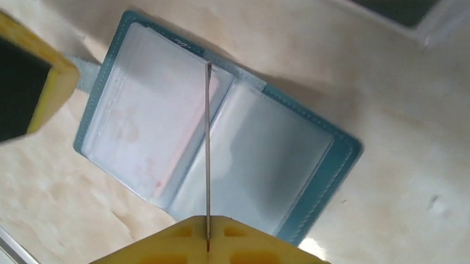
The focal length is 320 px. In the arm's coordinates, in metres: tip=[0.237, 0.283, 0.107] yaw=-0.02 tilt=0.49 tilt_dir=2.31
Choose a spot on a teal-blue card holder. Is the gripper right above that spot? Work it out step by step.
Teal-blue card holder: at (273, 157)
Spot straight below the gripper: (266, 156)
Offset right in the picture ≈ 0.004 m
Offset up in the picture ≈ 0.000 m
Picture right, in the arm's axes = (cos(yaw), sin(yaw)) = (cos(-0.02), sin(-0.02)) = (1.000, -0.020)
Picture up, in the arm's axes = (-sin(yaw), cos(yaw)) = (0.020, 1.000)
Move = offset right × picture right + offset up × picture up = 0.004 × (1.000, -0.020) + 0.000 × (0.020, 1.000) = (0.004, 0.000) m
Target = tip + move = (0.237, 0.283) + (0.004, 0.000) = (0.241, 0.283) m
Length of the move = √(0.004² + 0.000²) = 0.004 m
Lined up (within 0.02 m)? 0.004 < 0.02, so yes
